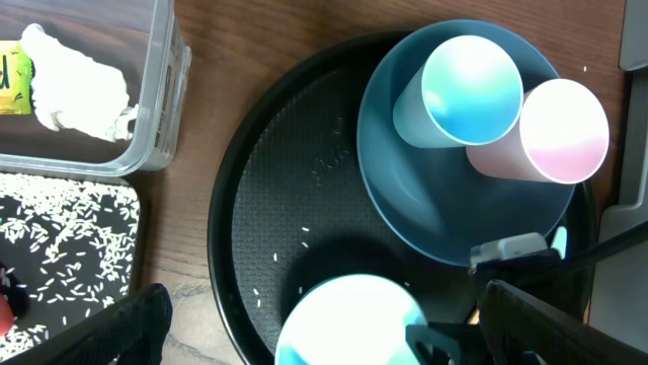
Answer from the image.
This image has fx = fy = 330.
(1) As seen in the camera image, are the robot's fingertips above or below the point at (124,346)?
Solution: above
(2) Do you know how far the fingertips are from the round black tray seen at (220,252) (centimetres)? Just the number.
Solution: 18.7
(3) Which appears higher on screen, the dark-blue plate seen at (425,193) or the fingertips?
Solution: the dark-blue plate seen at (425,193)
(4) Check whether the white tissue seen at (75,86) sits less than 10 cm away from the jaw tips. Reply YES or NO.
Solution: NO
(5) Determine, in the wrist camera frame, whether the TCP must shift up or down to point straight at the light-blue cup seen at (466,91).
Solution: up
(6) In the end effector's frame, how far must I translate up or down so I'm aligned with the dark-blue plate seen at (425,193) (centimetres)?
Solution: down by 7.0
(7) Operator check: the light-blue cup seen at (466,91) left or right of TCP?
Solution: right
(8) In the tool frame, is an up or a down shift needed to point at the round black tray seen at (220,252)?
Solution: down
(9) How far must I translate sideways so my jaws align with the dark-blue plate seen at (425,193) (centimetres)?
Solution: right by 9.2
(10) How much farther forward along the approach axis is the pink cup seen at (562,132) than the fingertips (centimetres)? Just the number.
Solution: 15.9
